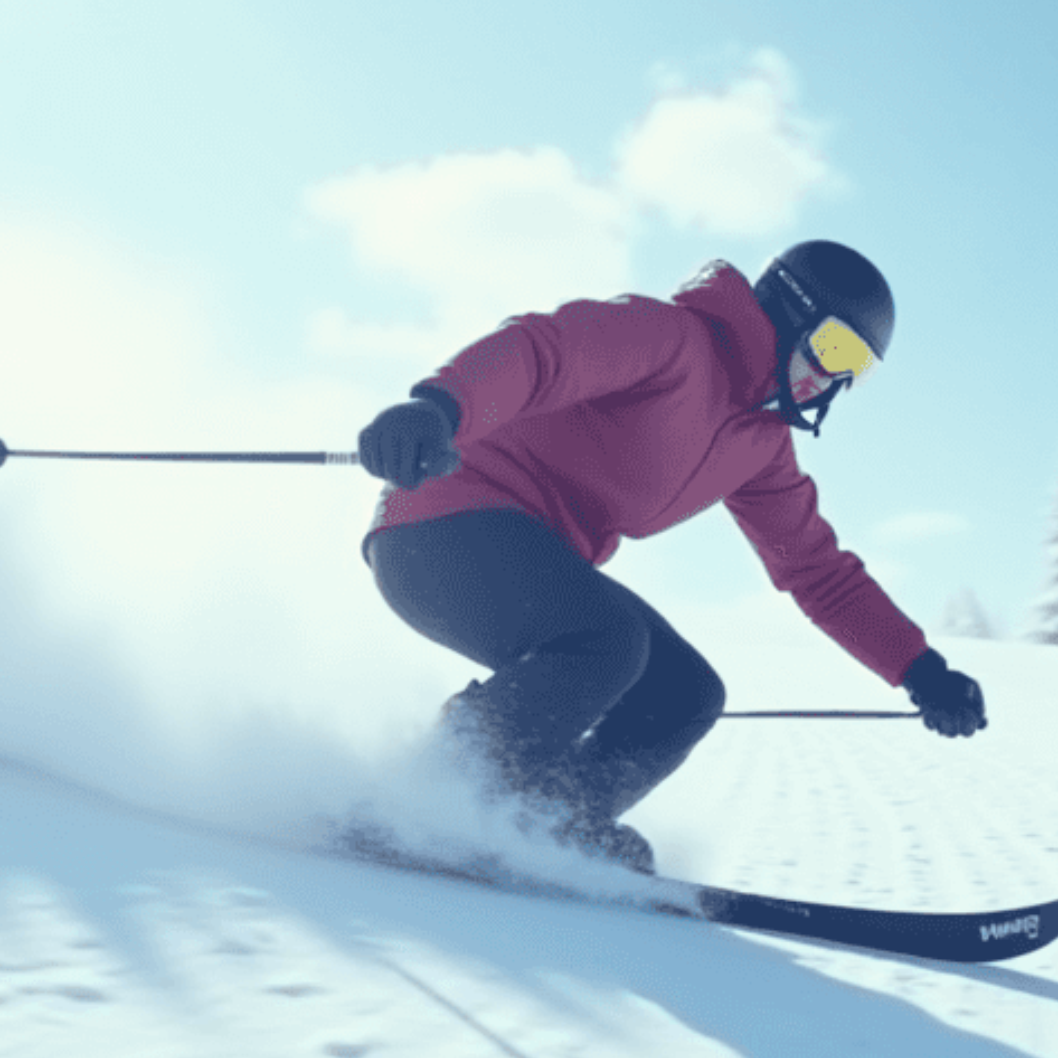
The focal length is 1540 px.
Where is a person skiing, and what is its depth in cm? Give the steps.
Location: (611, 477)
Edge pixels: (466, 748), (833, 244)
Span in the image = sqrt((833 - 466)^2 + (748 - 244)^2) = 623 px
Physical span: about 111.7 cm
Depth = focal length * physical span / span in the image = 1540 * 111.7 / 623 = 276.1 cm
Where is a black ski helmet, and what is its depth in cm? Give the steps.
Location: (815, 298)
Edge pixels: (792, 426), (839, 244)
Span in the image = sqrt((839 - 792)^2 + (426 - 244)^2) = 188 px
Physical span: about 34.2 cm
Depth = focal length * physical span / span in the image = 1540 * 34.2 / 188 = 280.1 cm
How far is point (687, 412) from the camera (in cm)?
279.8
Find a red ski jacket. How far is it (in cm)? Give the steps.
Location: (654, 448)
Edge pixels: (457, 356), (920, 627)
Span in the image = sqrt((920 - 457)^2 + (627 - 356)^2) = 536 px
Physical span: about 97.2 cm
Depth = focal length * physical span / span in the image = 1540 * 97.2 / 536 = 279.3 cm
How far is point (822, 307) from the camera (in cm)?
280.1
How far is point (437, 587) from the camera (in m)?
2.720
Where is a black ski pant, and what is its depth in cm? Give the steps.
Location: (551, 658)
Edge pixels: (394, 526), (669, 768)
Span in the image = sqrt((669 - 394)^2 + (768 - 526)^2) = 366 px
Physical span: about 63.8 cm
Depth = focal length * physical span / span in the image = 1540 * 63.8 / 366 = 268.4 cm
